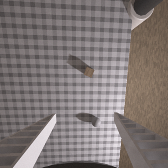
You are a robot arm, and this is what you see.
1. How far back from the lens is the cube at pixel (89, 72) (mm)?
360 mm
2. Tell me the distance from the viewpoint to the ball at pixel (96, 122). (Unit: mm)
393 mm
3. Estimate the true distance between the ball at pixel (96, 122) and the spot at (127, 159). (Unit: mm)
1335 mm
